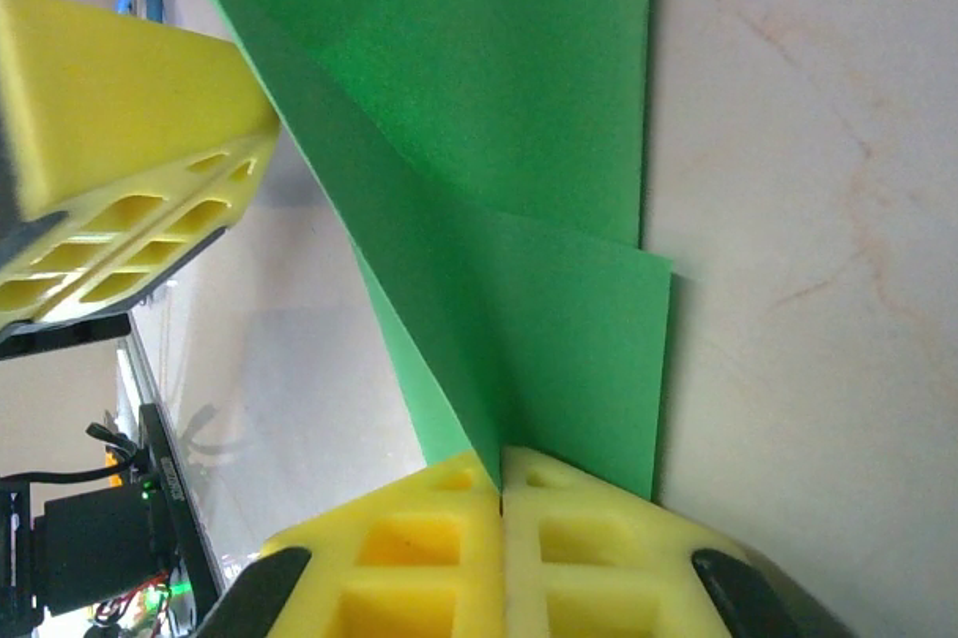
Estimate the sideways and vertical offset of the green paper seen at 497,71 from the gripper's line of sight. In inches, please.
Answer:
Left: 0.0 in, up: 2.3 in.
